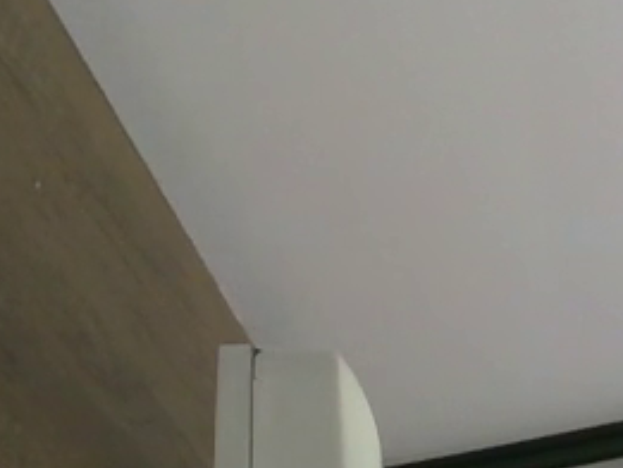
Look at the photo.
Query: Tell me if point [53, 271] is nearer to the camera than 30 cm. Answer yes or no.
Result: No
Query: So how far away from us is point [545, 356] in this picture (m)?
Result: 0.90
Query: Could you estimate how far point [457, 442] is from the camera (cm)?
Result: 99
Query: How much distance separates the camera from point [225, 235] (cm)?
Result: 74
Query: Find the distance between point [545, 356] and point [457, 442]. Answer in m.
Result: 0.16
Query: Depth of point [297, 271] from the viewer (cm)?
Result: 78
